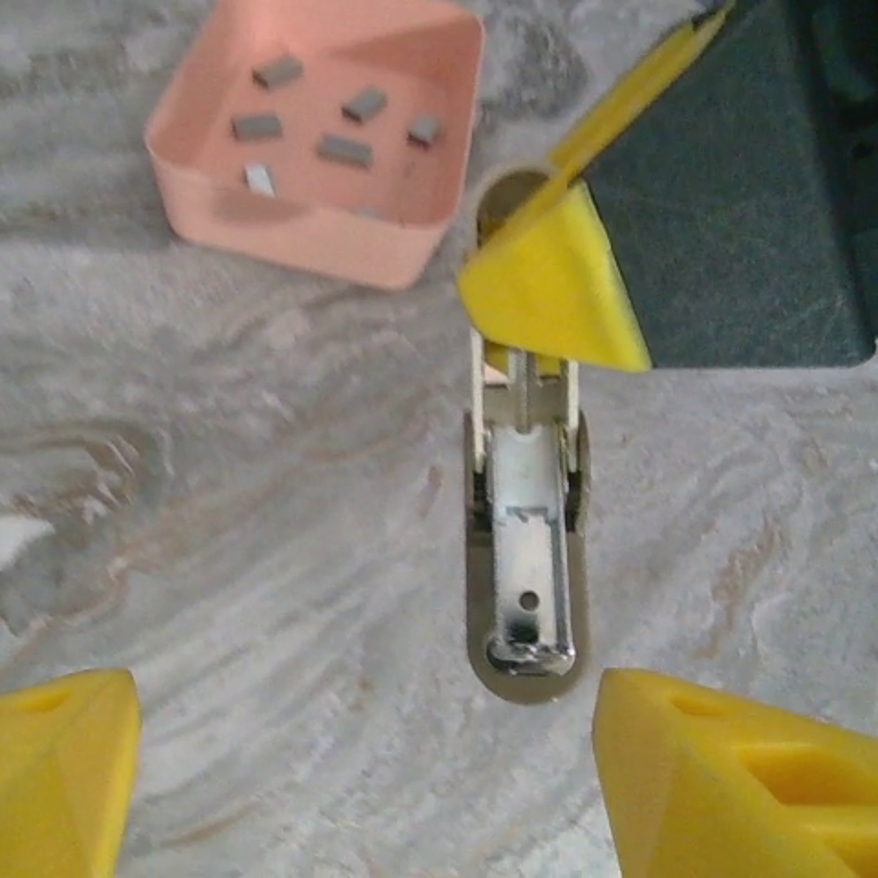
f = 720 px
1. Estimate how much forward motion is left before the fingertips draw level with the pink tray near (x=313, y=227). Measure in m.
Roughly 0.230 m ahead of the tips.
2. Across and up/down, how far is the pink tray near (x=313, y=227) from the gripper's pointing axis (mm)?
Go 21 mm left and 24 mm up.
